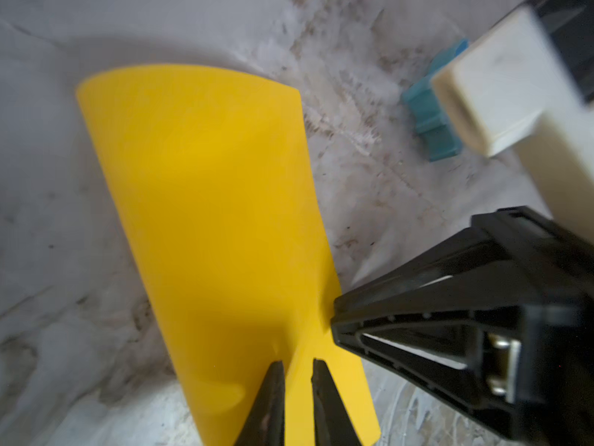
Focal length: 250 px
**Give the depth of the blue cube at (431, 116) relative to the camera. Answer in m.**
0.159 metres

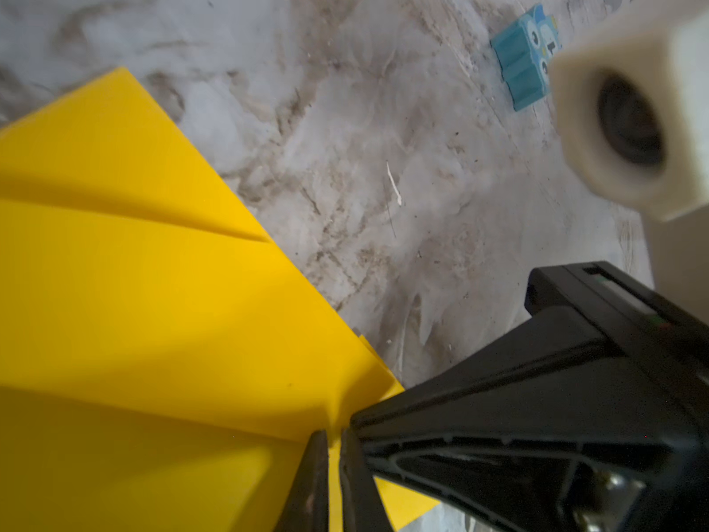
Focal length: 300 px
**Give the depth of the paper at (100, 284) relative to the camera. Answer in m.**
0.065 metres

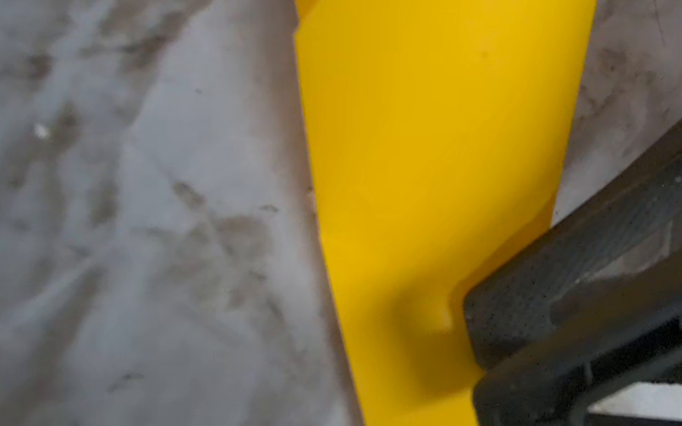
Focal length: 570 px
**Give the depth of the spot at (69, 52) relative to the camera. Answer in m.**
0.095 metres

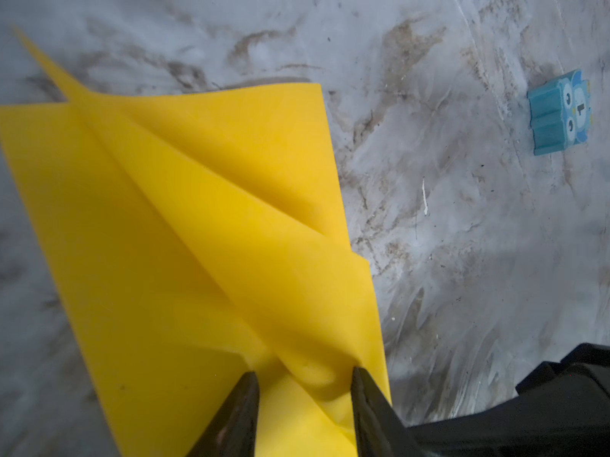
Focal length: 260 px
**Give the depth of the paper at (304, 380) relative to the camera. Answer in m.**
0.102 metres

